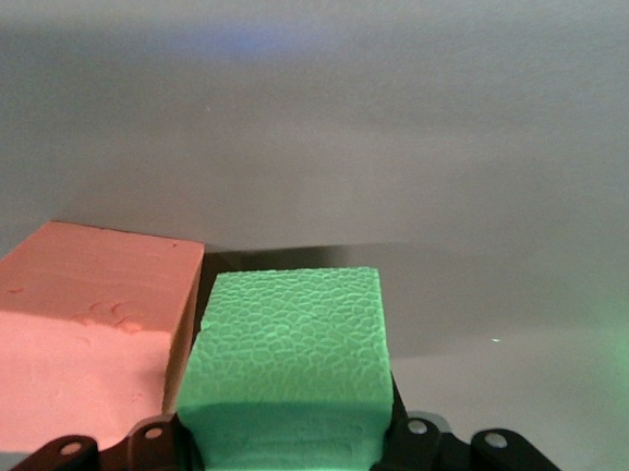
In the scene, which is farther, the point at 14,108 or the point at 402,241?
the point at 402,241

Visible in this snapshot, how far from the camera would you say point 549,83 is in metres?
0.151

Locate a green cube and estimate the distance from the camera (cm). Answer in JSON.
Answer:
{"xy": [290, 374], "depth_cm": 11.7}

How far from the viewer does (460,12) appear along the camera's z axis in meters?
0.137

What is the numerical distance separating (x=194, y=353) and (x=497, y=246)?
0.458 ft

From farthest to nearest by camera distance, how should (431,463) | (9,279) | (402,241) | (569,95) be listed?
1. (402,241)
2. (569,95)
3. (9,279)
4. (431,463)

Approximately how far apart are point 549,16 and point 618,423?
11.08 inches

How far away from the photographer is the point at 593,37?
0.143 meters

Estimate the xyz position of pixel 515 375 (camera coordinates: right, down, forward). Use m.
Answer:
(0.119, 0.083, 0.245)

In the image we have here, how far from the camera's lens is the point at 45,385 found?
0.134m

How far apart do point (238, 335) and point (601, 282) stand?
186 millimetres

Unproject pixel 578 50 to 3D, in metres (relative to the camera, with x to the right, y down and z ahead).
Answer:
(0.094, -0.066, 0.145)

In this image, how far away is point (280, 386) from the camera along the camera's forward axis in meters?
0.114

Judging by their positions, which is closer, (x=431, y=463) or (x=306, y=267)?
(x=431, y=463)

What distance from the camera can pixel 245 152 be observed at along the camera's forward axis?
0.160 metres

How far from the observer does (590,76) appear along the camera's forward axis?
0.494ft

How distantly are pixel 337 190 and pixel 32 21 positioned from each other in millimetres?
115

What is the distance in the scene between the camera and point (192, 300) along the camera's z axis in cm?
16.0
